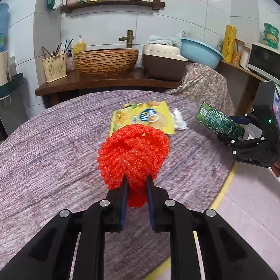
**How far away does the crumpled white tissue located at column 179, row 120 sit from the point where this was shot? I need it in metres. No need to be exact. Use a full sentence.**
From the lens, the crumpled white tissue located at column 179, row 120 is about 0.27 m away.

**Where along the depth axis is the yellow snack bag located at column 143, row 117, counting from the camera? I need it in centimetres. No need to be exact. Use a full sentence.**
The yellow snack bag located at column 143, row 117 is at a depth of 26 cm.

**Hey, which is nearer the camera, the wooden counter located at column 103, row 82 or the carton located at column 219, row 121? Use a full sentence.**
Looking at the wooden counter located at column 103, row 82 and the carton located at column 219, row 121, what sits nearer the lens is the carton.

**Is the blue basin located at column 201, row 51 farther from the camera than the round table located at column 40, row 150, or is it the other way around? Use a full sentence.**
In terms of distance to the camera, between the blue basin located at column 201, row 51 and the round table located at column 40, row 150 the larger belongs to the blue basin.

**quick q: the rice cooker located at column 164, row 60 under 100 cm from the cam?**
Yes

